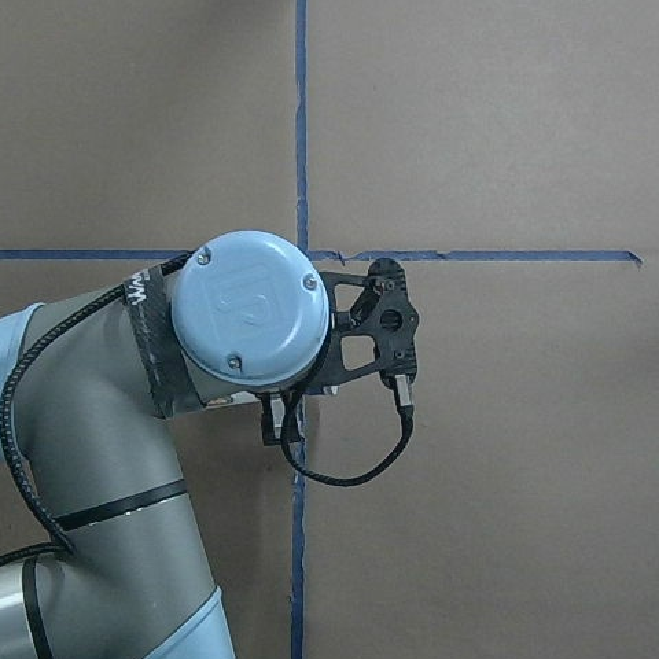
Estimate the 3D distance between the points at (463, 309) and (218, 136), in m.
0.295
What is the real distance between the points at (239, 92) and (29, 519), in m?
0.464
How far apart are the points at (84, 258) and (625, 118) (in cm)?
54.4
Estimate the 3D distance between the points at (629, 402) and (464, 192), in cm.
25.3
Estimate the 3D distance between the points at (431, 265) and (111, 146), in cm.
33.4
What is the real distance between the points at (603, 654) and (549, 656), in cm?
4.4
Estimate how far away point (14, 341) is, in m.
0.486
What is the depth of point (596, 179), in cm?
92.9
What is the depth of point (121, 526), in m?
0.481
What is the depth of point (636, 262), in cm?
89.8
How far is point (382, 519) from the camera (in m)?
0.810
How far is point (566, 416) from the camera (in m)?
0.844
